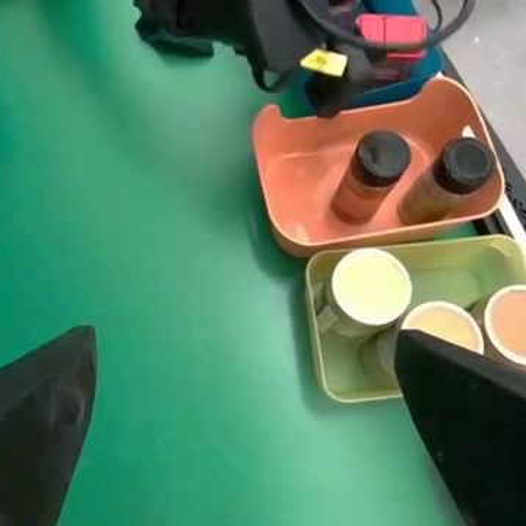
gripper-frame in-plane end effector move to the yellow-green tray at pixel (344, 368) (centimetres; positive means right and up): [+11.5, -19.1]
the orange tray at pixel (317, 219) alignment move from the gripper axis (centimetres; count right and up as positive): [+10.1, -7.3]
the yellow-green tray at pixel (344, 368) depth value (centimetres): 44.1
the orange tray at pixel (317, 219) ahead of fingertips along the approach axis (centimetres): 37.6
